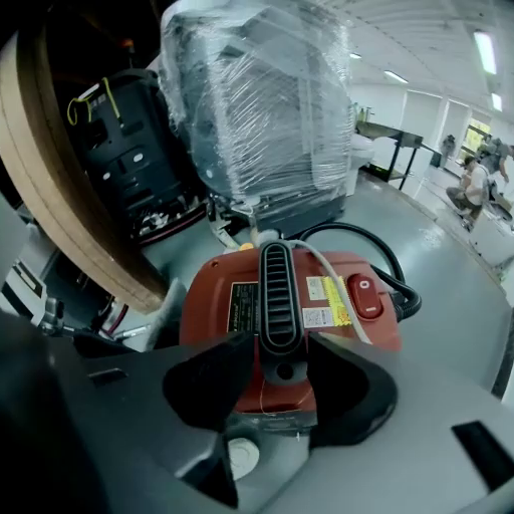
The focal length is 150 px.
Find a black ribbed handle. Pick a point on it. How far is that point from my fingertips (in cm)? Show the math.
Where the fingertips would meet: pixel (268, 328), depth ≈ 10.7 cm
Black ribbed handle: pixel (278, 292), depth ≈ 11.7 cm
Forward = object depth − fingertip depth = 11.7 − 10.7 = 1.0 cm
Right of the fingertips ≈ 0.8 cm
Down from the fingertips ≈ -2.5 cm
Distance = √(forward² + right² + down²) = √(1.0² + 0.8² + (-2.5)²) = 2.8 cm
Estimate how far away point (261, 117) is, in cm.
35.0
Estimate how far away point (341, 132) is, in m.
0.482
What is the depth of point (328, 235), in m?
0.804
